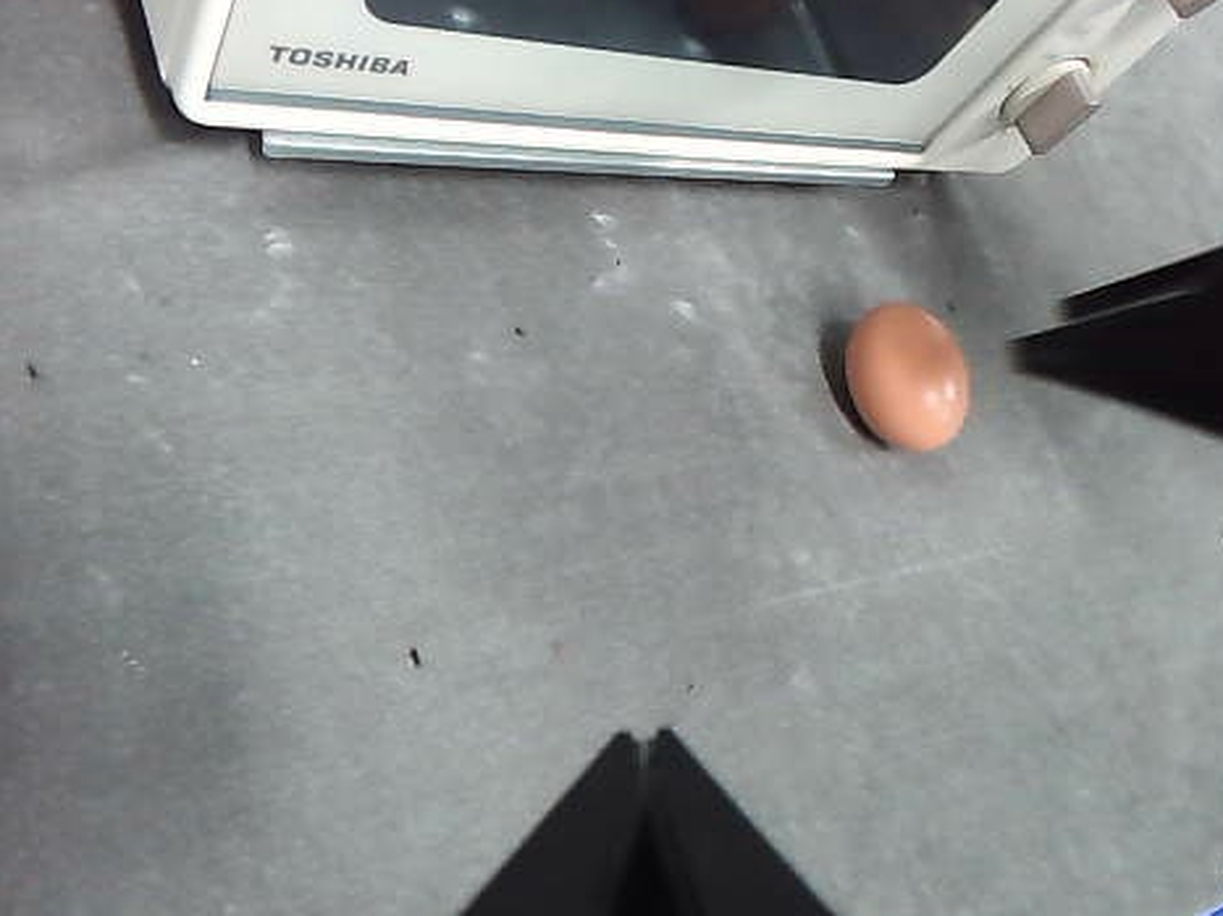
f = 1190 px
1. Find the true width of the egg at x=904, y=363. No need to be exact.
Best guess: 5 centimetres.
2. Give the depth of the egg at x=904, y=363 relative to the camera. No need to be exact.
That's 45 centimetres.
